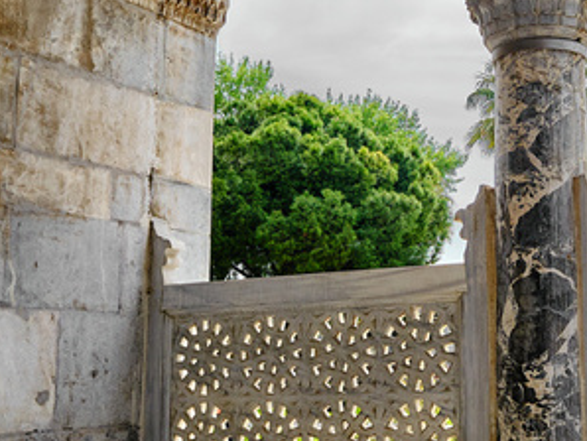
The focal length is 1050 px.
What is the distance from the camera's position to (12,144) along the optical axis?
5.42 m

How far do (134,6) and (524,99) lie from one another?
2458 millimetres

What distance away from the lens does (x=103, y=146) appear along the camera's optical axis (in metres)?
5.90

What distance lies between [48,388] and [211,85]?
7.41 feet

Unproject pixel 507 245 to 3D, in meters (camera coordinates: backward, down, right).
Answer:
(-4.87, 0.12, 1.00)

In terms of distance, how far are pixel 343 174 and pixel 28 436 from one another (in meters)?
18.3

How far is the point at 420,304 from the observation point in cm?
516

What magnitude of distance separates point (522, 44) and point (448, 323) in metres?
1.41

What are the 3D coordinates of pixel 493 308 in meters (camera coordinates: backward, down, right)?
(-4.93, 0.42, 0.95)

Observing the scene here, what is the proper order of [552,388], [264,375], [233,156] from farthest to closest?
[233,156] → [264,375] → [552,388]

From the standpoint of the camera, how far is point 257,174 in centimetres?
2302

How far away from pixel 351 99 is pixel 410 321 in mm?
23283

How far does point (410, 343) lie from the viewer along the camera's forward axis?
16.9 ft

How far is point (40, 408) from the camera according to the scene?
543 cm

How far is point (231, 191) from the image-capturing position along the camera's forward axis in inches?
895

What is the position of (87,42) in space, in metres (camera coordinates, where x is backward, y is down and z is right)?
(-5.88, -0.98, -1.11)

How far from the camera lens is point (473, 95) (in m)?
31.8

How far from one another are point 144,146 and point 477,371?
94.4 inches

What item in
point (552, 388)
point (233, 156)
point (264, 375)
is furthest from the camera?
point (233, 156)

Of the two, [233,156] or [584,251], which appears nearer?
[584,251]

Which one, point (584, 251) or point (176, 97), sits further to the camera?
point (176, 97)

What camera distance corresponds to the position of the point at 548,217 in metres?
4.78
